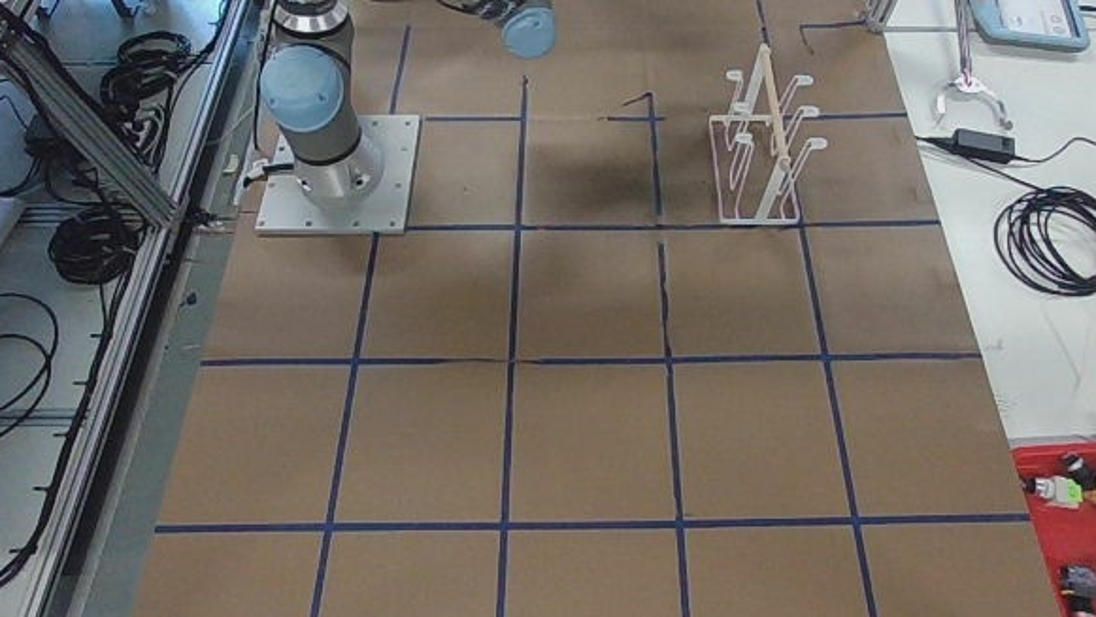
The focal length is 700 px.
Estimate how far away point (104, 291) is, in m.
1.86
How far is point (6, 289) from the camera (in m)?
1.86
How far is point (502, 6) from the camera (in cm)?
93.6
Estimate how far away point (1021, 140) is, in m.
1.35
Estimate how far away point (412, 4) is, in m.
1.45
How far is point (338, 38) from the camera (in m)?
1.10
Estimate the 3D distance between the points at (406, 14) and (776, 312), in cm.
95.3
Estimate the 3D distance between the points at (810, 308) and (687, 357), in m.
0.21
